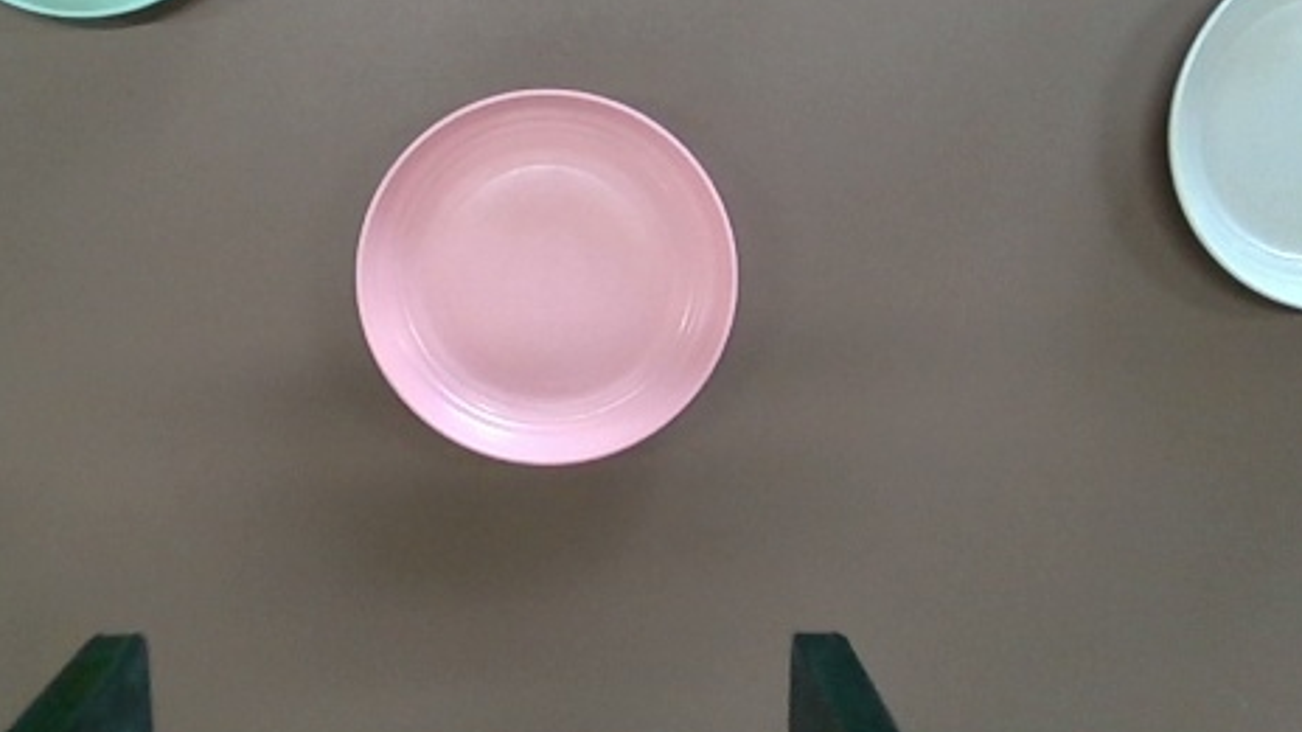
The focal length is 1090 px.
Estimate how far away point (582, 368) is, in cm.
59.1
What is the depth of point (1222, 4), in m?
0.538
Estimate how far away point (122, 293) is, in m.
0.592
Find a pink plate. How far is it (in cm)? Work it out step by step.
Pixel: (548, 265)
Opposite edges: (357, 277), (736, 277)
Size in pixels = 736 - 357 = 379 px
Real size ~ 19.7 cm
Depth = focal length * real size / size in pixels = 1090 * 19.7 / 379 = 56.7 cm
